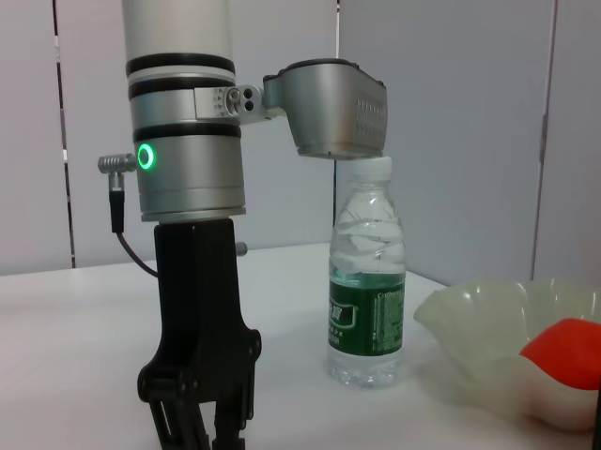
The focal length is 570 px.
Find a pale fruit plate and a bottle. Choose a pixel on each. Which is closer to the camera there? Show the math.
Pale fruit plate: at (483, 321), depth ≈ 50.8 cm
Bottle: at (366, 246), depth ≈ 41.6 cm
Comparison: 41.6 < 50.8
Closer: bottle
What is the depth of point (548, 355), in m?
0.381
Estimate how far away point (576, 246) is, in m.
0.545
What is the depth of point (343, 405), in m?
0.417
